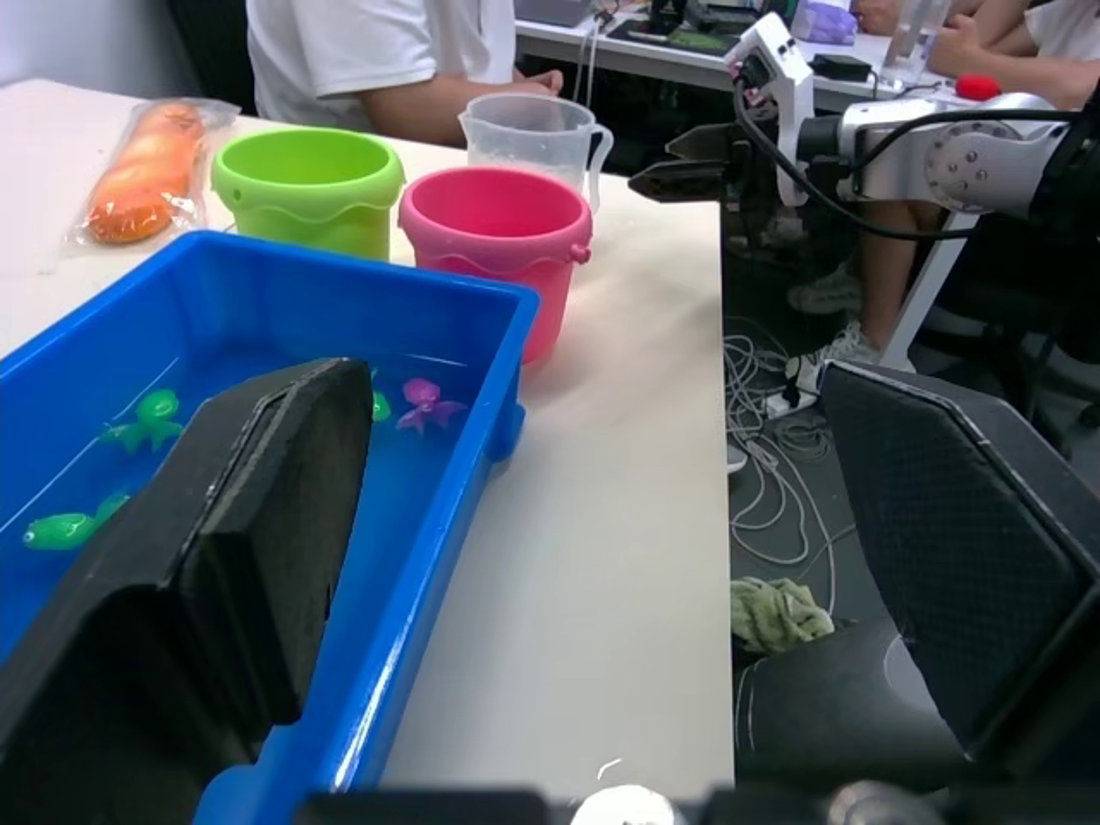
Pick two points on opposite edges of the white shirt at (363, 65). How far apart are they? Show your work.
Actual size ≈ 35.0 cm
Opposite edges: (253, 65), (511, 65)
Size in pixels = 511 - 253 = 258 px
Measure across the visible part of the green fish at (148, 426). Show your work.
Actual size ≈ 3.2 cm
Opposite edges: (126, 447), (177, 401)
Size in pixels = √((177 - 126)² + (447 - 401)²) = 69 px
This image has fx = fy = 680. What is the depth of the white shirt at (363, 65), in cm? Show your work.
Distance from the camera = focal length · actual size / size in pixels = 680 · 35.0 / 258 = 92.2 cm
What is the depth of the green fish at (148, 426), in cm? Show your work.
Distance from the camera = focal length · actual size / size in pixels = 680 · 3.2 / 69 = 31.5 cm
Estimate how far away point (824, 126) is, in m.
0.44
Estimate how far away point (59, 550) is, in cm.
27.9
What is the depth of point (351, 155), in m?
0.46
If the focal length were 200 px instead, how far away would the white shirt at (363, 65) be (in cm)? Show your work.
Distance from the camera = focal length · actual size / size in pixels = 200 · 35.0 / 258 = 27.1 cm
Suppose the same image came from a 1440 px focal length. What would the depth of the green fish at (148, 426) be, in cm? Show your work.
Distance from the camera = focal length · actual size / size in pixels = 1440 · 3.2 / 69 = 66.8 cm
